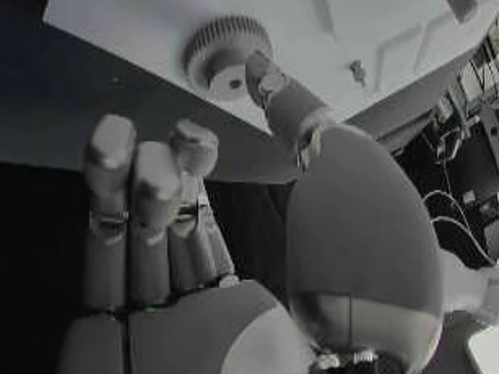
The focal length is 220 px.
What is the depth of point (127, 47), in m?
0.115
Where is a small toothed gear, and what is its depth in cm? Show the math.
Location: (213, 59)
Endpoints: (200, 94), (251, 18)
Span in pixels = sqrt((251 - 200)**2 + (94 - 18)**2) = 92 px
Physical span ~ 5.5 cm
Depth = focal length * physical span / span in pixels = 220 * 5.5 / 92 = 13.2 cm
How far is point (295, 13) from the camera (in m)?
0.131
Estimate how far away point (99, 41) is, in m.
0.104
